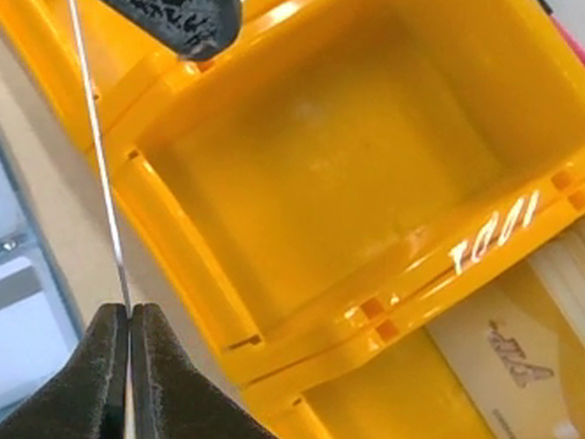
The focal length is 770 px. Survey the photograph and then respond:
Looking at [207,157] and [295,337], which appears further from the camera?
[207,157]

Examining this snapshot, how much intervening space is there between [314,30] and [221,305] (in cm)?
12.2

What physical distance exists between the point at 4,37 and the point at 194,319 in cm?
16.7

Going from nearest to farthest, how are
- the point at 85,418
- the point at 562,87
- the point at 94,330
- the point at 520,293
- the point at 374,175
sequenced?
the point at 85,418, the point at 94,330, the point at 562,87, the point at 520,293, the point at 374,175

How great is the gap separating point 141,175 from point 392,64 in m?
0.14

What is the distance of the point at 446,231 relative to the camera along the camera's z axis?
1.057 feet

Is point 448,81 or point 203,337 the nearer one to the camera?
point 203,337

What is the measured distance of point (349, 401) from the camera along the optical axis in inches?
14.23

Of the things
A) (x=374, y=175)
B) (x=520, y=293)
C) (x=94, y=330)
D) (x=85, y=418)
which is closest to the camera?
(x=85, y=418)

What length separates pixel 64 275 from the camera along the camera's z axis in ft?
1.14

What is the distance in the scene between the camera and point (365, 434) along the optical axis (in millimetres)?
361

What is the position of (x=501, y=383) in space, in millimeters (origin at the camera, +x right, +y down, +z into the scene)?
(91, 74, 365)

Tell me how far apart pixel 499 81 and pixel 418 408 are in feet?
0.49

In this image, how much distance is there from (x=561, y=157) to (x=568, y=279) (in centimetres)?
5.7

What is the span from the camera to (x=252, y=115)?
0.37m

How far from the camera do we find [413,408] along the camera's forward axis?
1.204 feet

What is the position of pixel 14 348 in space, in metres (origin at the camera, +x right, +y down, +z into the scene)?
(-0.125, 0.058, 0.329)

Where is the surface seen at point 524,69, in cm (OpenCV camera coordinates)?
(9.1, -6.0, 33.5)

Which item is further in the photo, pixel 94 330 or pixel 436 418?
pixel 436 418

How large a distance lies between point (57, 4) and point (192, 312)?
0.16 m

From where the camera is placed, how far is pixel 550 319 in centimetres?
35.2

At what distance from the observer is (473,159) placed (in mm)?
389

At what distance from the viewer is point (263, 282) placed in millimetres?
362
